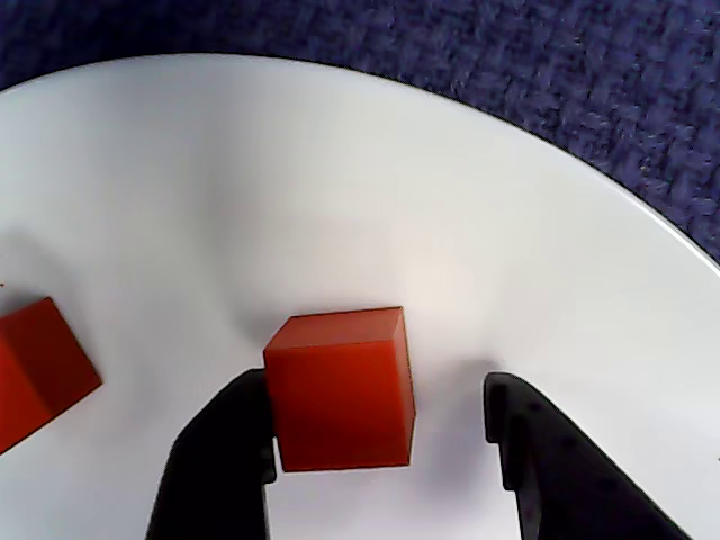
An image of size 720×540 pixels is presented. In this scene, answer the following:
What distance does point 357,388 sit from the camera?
8.8 cm

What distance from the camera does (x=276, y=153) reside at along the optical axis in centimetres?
9.6

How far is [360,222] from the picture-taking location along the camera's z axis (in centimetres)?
9.9

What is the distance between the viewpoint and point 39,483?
116 mm

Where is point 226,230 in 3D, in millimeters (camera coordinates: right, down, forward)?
(-30, -6, 101)

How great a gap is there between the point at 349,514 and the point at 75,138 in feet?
0.295

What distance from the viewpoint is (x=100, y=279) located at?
0.346 ft

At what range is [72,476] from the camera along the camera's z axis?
11.6 centimetres

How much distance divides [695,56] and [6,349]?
136 millimetres

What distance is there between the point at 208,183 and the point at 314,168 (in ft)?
0.061

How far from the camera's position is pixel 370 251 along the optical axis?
0.101m

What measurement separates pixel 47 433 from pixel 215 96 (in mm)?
87

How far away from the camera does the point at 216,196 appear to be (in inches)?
3.88

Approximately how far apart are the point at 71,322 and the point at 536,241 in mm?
91

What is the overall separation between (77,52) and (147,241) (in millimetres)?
48

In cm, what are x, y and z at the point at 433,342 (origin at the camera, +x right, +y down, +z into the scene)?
(0.5, 1.3, 10.5)

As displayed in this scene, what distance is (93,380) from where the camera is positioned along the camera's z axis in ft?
0.358

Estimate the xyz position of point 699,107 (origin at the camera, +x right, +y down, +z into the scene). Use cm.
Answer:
(5.3, -2.8, 9.5)
